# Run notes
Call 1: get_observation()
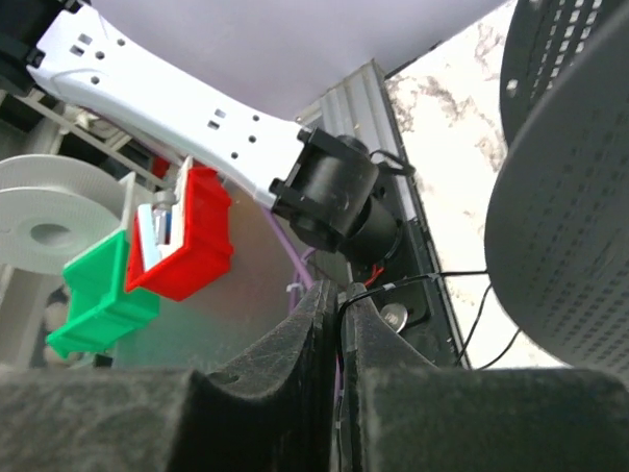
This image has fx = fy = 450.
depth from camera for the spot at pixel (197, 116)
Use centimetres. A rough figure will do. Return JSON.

{"answer_cm": 35}

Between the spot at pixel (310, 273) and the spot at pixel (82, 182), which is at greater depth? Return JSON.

{"answer": "spot at pixel (82, 182)"}

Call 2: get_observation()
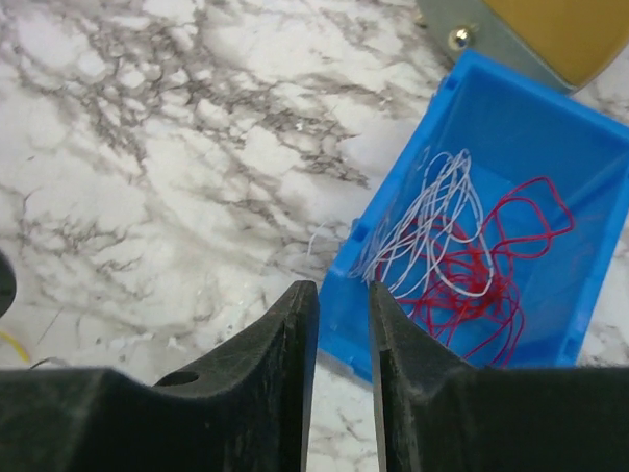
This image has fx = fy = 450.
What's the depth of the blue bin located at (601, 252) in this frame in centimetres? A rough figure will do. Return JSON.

{"answer_cm": 27}

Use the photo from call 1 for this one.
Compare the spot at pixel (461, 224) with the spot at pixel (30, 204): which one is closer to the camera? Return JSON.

{"answer": "spot at pixel (461, 224)"}

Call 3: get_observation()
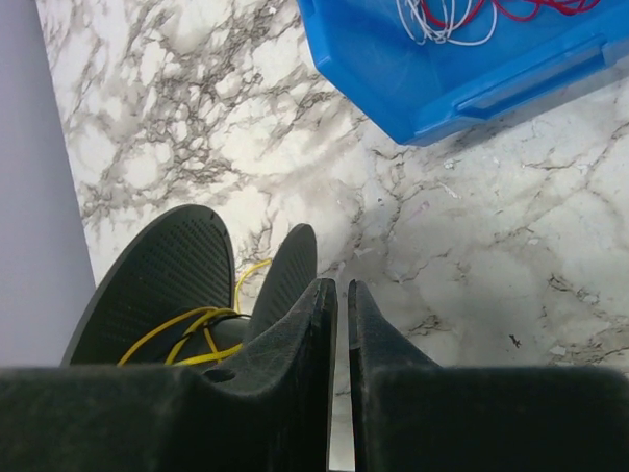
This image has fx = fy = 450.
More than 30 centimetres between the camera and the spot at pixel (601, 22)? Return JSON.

{"answer": false}

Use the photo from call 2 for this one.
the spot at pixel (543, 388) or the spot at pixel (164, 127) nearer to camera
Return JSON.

{"answer": "spot at pixel (543, 388)"}

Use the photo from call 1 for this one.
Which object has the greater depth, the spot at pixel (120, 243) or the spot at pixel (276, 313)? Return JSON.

{"answer": "spot at pixel (120, 243)"}

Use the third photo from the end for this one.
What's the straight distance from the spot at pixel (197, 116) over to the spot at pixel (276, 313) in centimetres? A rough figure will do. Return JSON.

{"answer_cm": 25}

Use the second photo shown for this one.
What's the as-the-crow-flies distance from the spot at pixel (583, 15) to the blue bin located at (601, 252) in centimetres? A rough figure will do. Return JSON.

{"answer_cm": 17}

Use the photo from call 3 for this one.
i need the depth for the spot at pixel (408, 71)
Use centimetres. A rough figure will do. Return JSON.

{"answer_cm": 26}

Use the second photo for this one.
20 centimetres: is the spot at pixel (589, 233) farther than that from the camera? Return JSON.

{"answer": true}

